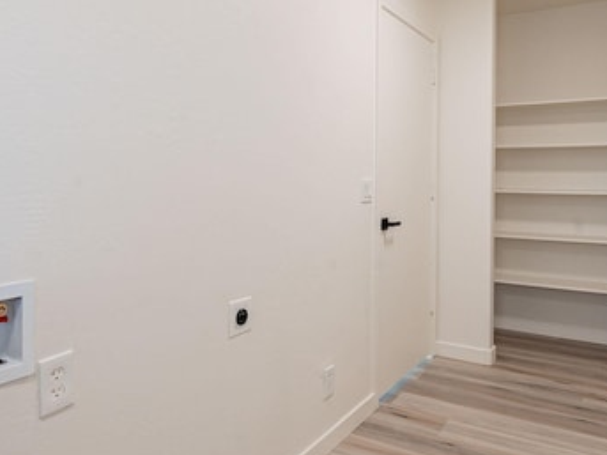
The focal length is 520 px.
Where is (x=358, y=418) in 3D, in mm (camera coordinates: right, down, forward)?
(273, 921, 2632)

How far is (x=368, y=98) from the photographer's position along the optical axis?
2.51 m

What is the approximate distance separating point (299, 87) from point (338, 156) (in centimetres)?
41

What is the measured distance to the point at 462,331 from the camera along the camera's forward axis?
3480mm

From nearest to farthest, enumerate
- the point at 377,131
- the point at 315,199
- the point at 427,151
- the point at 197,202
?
the point at 197,202 → the point at 315,199 → the point at 377,131 → the point at 427,151

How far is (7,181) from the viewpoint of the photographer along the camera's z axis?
1.12m

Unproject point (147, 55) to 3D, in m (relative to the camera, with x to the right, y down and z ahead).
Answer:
(-0.42, -0.47, 1.38)

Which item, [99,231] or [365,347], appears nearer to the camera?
[99,231]

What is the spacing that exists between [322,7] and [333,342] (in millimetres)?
1462

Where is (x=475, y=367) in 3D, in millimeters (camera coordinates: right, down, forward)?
(1106, 882, 3389)

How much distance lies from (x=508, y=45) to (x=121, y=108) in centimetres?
361

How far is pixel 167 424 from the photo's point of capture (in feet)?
5.10

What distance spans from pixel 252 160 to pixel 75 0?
0.75 metres

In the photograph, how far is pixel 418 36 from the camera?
10.0ft

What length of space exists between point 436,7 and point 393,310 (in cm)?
199

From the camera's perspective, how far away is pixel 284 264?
199 cm

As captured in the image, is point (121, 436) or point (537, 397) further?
point (537, 397)

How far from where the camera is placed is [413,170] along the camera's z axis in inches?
123

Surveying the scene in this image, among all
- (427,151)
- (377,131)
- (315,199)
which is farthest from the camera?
(427,151)

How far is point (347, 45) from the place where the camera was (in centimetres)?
230

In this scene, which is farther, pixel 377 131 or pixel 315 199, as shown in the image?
pixel 377 131

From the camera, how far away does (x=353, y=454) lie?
7.84ft

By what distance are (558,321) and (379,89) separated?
8.34 ft
